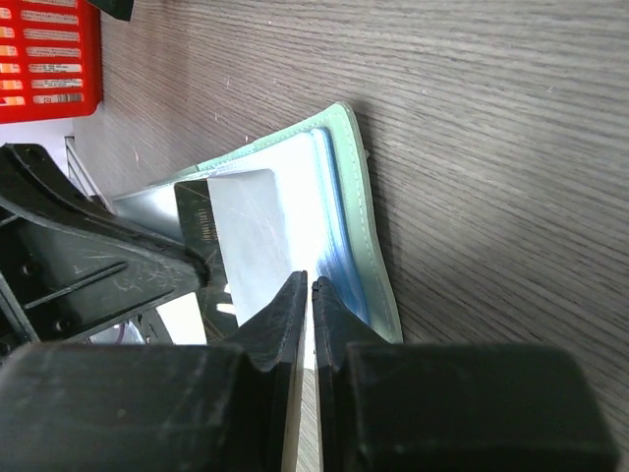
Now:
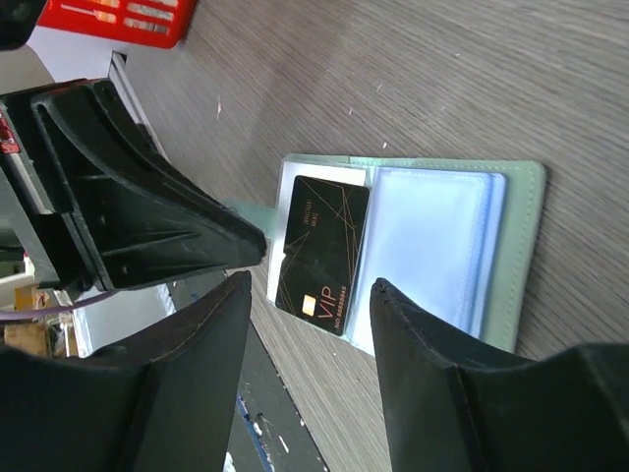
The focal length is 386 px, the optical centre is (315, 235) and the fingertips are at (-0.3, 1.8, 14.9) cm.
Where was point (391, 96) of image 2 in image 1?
[238, 88]
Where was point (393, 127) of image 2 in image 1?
[247, 117]
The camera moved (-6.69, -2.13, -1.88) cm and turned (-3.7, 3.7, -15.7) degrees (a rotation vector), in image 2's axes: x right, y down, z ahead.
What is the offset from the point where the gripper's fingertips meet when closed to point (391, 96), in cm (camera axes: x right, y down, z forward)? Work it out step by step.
In image 1: (238, 88)
Lens distortion: small
Without the rotation = (238, 88) rotated by (3.7, -3.7, 15.7) degrees = (258, 37)
Disparity in x = 258 − 391 = -133 px
Pixels from centre = 258 − 315 = -57 px
Depth = (focal length × move right − pixels from centre × move ahead) ÷ disparity = (386 × (-6.69) − (-57) × (-1.88)) ÷ (-133) = (-2582.34 − 107.16) ÷ (-133) = -2689.5 ÷ (-133) = 20.2 cm
Right of the camera = (x − centre x) × depth ÷ focal length = (391 − 315) × 20.2 ÷ 386 = 4.0 cm
Down from the camera = (y − centre y) × depth ÷ focal length = (96 − 235) × 20.2 ÷ 386 = -7.3 cm
From the fingertips = (right, down, depth) − fingertips = (4.0, -7.3, 20.2) − (-0.3, 1.8, 14.9) = (4.3, -9.1, 5.3) cm
Between the fingers? no
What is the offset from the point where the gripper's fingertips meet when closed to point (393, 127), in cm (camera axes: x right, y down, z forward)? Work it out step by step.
In image 1: (247, 117)
Lens distortion: small
Without the rotation = (247, 117) rotated by (3.7, -3.7, 15.7) degrees = (259, 70)
Disparity in x = 259 − 393 = -134 px
Pixels from centre = 259 − 315 = -56 px
Depth = (focal length × move right − pixels from centre × move ahead) ÷ disparity = (386 × (-6.69) − (-56) × (-1.88)) ÷ (-134) = (-2582.34 − 105.28) ÷ (-134) = -2687.62 ÷ (-134) = 20.1 cm
Right of the camera = (x − centre x) × depth ÷ focal length = (393 − 315) × 20.1 ÷ 386 = 4.1 cm
Down from the camera = (y − centre y) × depth ÷ focal length = (127 − 235) × 20.1 ÷ 386 = -5.6 cm
From the fingertips = (right, down, depth) − fingertips = (4.1, -5.6, 20.1) − (-0.3, 1.8, 14.9) = (4.4, -7.4, 5.2) cm
Between the fingers? no
